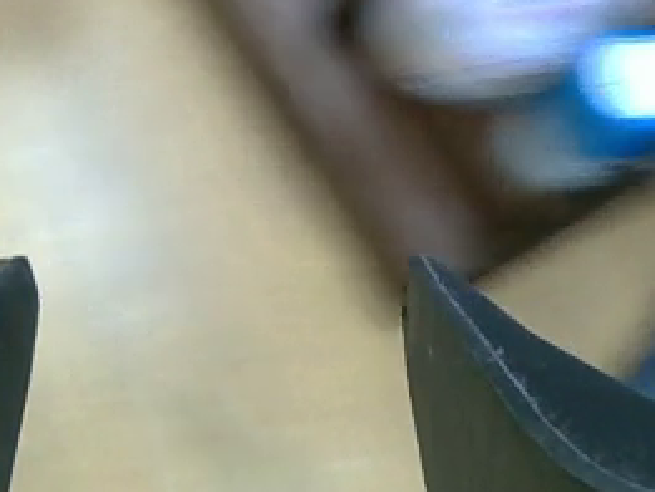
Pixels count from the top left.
If I'm looking through this camera, how far away is point [596, 187] in centimeters? Answer in JSON.
Answer: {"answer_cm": 30.6}
Point [493, 242] — depth in centimeters? Answer in JSON.
Answer: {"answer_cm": 34.3}
Along the viewing direction, how far away is point [13, 274] in centimeters? Answer in JSON.
Answer: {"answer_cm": 13.8}
Who's farther from the camera here, point [410, 91] or point [503, 345]? Answer in JSON.
Answer: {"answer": "point [410, 91]"}
Could you work out the distance between point [596, 187] and point [410, 91] in centimeters? Answer in JSON.
Answer: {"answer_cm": 7.2}
At what distance from the camera does point [219, 131] appear in centimeters? Answer in JSON.
Answer: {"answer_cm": 37.7}
what's the real distance point [219, 131] to point [13, 274]
Use centimeters. Answer in JSON.
Answer: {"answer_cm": 24.4}
Point [503, 345] is how far from point [493, 242] in centimeters? Answer in JSON.
Answer: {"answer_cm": 23.7}
